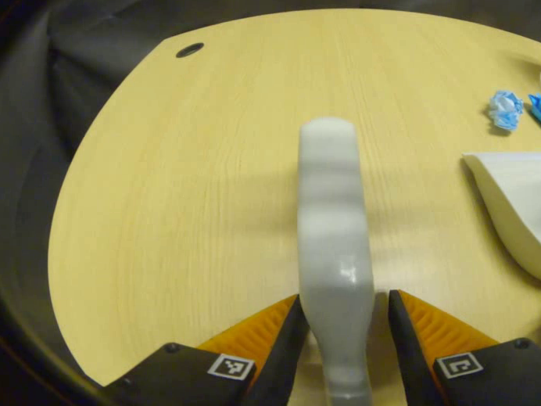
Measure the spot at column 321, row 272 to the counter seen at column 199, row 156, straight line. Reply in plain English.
They're about 17.7 centimetres apart.
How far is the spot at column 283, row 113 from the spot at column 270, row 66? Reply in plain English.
About 10.4 centimetres apart.
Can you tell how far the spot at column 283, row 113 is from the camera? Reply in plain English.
It's 23.4 centimetres away.
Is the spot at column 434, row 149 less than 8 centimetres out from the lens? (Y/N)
N
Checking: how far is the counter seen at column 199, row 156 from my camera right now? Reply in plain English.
The counter seen at column 199, row 156 sits about 23.2 centimetres away.
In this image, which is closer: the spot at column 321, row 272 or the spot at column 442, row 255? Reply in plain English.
The closer one is the spot at column 321, row 272.
